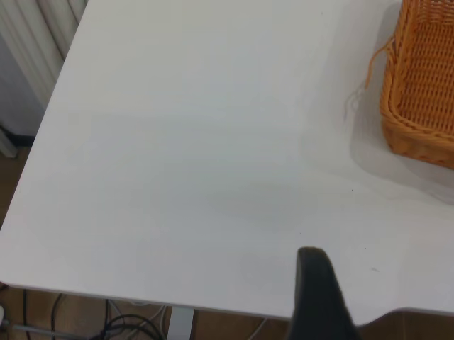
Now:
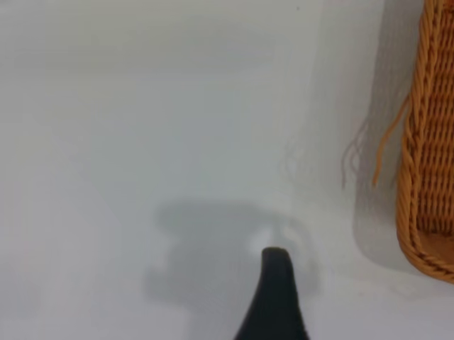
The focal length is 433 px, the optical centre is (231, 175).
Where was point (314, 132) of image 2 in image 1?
[325, 84]
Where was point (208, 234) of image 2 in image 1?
[237, 139]
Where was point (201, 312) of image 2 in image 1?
[224, 188]
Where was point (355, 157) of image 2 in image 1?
[355, 102]
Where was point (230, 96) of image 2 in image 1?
[266, 57]
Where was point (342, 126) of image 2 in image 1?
[347, 83]
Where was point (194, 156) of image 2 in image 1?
[234, 90]
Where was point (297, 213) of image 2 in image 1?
[307, 132]
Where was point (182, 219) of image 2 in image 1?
[219, 127]
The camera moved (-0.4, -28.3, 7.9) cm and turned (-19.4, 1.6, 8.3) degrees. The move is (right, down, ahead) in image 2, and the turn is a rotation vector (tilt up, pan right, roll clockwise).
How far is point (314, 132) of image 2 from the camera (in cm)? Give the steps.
In image 1: (325, 84)
Lens distortion: small
Corrected for the turn = (325, 84) rotated by (19.4, -1.6, -8.3) degrees = (298, -101)
Parallax in y = -101 - 132 = -233 px
Pixels from centre = -101 - 175 = -276 px
Depth = (focal length × move down - pixels from centre × move ahead) / parallax = (433 × (-28.3) - (-276) × 7.9) / (-233) = (-12253.9 - (-2180.4)) / (-233) = -10073.5 / (-233) = 43.2 cm
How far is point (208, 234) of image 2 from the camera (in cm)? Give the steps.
In image 1: (237, 139)
Lens distortion: small
Corrected for the turn = (237, 139) rotated by (19.4, -1.6, -8.3) degrees = (208, -18)
Parallax in y = -18 - 234 = -252 px
Pixels from centre = -18 - 175 = -193 px
Depth = (focal length × move down - pixels from centre × move ahead) / parallax = (433 × (-28.3) - (-193) × 7.9) / (-252) = (-12253.9 - (-1524.7)) / (-252) = -10729.2 / (-252) = 42.6 cm
